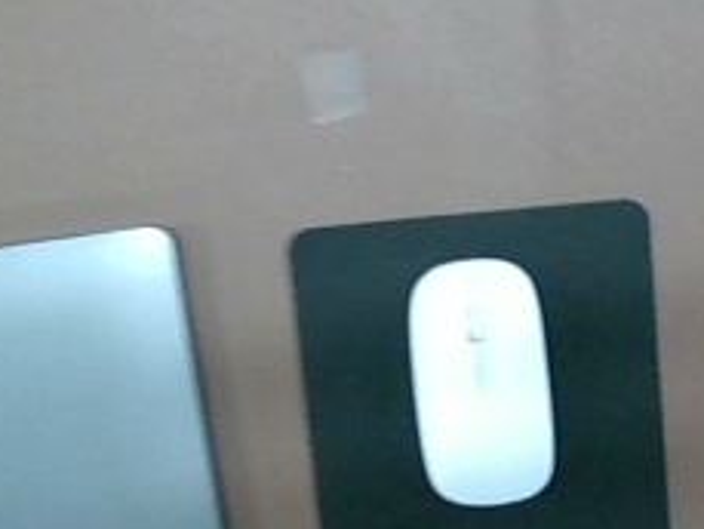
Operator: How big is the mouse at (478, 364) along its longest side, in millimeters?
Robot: roughly 116 millimeters
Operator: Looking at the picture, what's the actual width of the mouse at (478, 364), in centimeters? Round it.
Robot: roughly 6 centimeters
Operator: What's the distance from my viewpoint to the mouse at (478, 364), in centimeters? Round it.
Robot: roughly 54 centimeters
